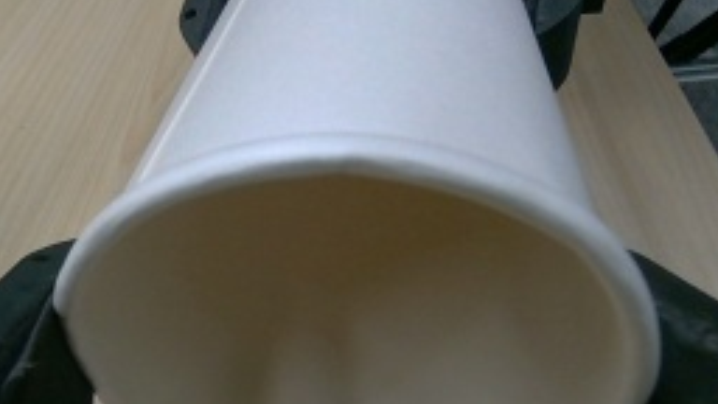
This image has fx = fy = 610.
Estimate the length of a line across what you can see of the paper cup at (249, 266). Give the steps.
Physical size ≈ 6.3 cm
Endpoints: (73, 341), (564, 132)
Size in the image = √((564 − 73)² + (341 − 132)²) = 534 px
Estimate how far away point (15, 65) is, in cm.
38.9
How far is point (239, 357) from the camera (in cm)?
9.6
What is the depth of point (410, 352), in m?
0.097
